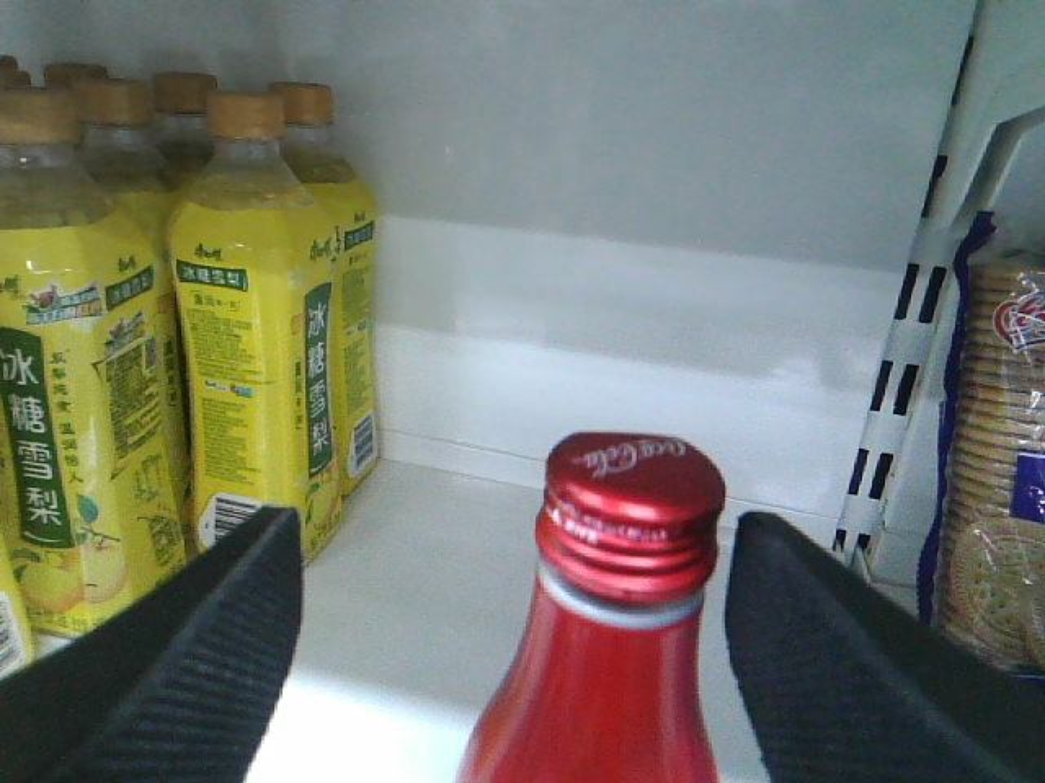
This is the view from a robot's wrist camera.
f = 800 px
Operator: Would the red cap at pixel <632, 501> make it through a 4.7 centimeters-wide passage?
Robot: Yes
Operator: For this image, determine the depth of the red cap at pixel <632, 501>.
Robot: Roughly 11.4 centimeters.
